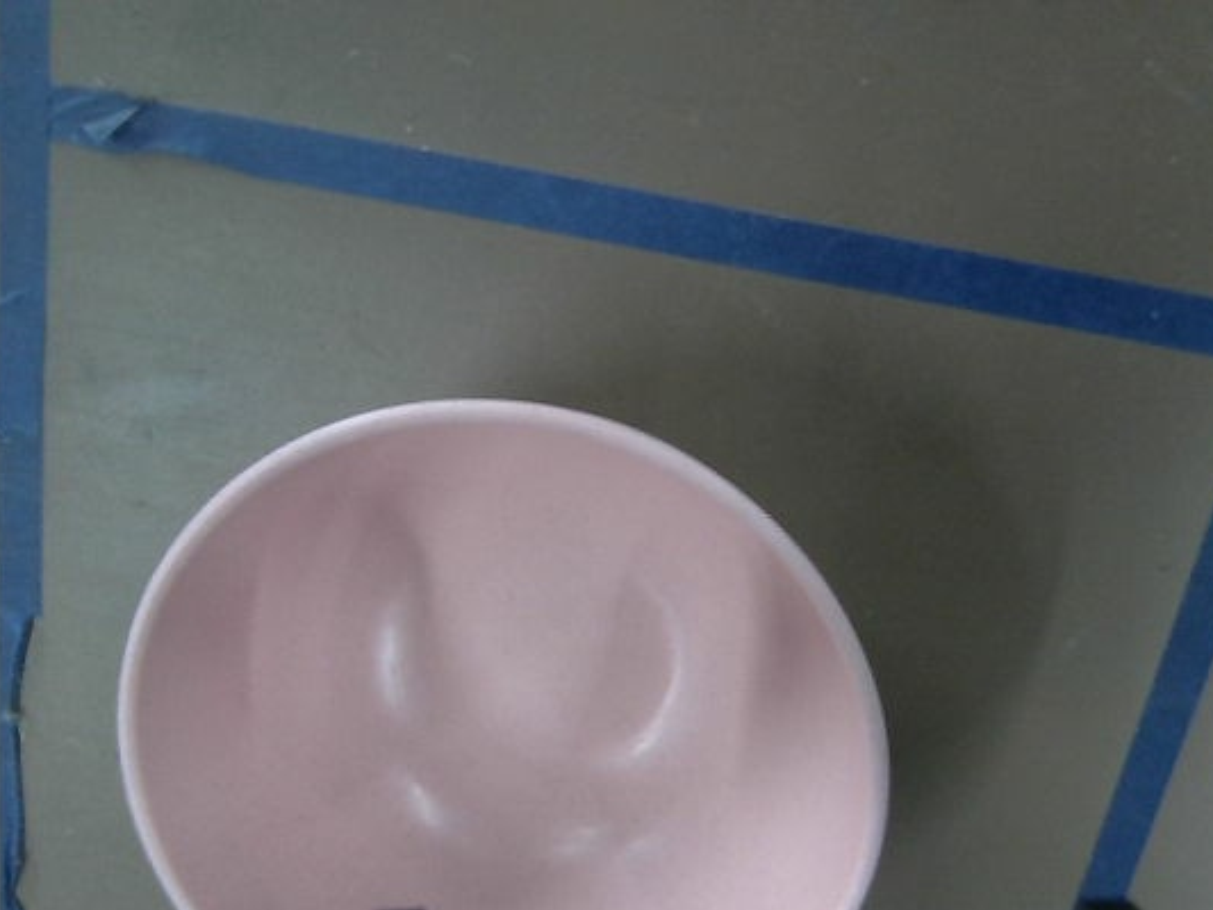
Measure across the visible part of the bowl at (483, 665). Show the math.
Physical size ≈ 11.8 cm
Edge pixels: (121, 745), (884, 745)
Size in the image = 884 - 121 = 763 px
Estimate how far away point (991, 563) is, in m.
0.204
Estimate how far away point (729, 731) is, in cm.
20.3
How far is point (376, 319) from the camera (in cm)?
19.8
